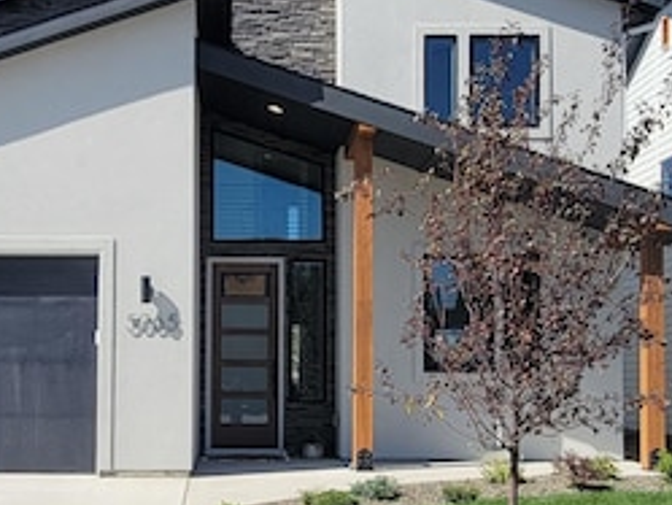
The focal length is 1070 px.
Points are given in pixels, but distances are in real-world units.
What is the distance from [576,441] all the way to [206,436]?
4749mm

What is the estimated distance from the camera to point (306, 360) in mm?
14332

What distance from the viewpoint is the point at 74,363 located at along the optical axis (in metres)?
12.0

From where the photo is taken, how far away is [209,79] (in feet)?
42.5

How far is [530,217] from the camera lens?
7.26 meters

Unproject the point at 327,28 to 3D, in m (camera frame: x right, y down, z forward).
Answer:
(-0.15, -3.17, 15.58)

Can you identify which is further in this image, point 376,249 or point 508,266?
point 376,249

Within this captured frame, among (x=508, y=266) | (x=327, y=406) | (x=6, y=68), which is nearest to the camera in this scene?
(x=508, y=266)

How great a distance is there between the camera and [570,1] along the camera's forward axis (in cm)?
1572

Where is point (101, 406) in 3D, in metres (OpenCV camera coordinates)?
(-2.63, 1.72, 11.72)

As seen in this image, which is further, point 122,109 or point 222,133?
point 222,133

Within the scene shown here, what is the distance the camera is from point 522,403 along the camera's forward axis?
7126mm

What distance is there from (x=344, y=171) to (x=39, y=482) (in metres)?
5.78

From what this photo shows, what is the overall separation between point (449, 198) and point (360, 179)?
200 inches

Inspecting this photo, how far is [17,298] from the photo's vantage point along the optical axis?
12.0 metres

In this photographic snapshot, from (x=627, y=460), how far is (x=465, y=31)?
6.20 m

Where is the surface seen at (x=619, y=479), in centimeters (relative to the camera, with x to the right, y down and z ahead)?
(300, 243, 1169)

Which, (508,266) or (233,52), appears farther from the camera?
(233,52)

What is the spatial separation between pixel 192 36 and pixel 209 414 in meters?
4.96

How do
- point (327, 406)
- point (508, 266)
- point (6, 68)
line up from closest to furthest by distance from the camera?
point (508, 266) → point (6, 68) → point (327, 406)

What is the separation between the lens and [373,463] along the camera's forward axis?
13075mm

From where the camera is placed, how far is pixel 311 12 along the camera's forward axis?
1564 cm

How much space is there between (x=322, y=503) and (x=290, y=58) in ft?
26.1
